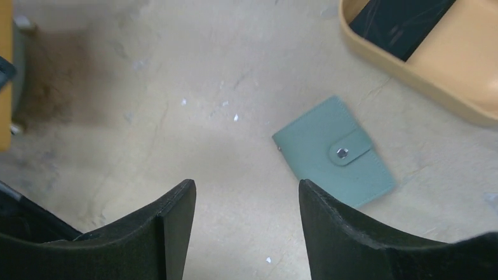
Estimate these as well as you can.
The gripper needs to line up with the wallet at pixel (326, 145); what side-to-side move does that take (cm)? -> Right by 7.6 centimetres
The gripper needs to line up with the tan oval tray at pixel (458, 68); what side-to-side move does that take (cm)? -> Right by 19.4 centimetres
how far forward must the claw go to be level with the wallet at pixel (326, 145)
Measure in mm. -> 95 millimetres
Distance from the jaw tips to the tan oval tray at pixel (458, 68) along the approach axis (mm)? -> 138 millimetres
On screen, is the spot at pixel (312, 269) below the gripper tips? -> Yes
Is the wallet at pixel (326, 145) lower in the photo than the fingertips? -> No
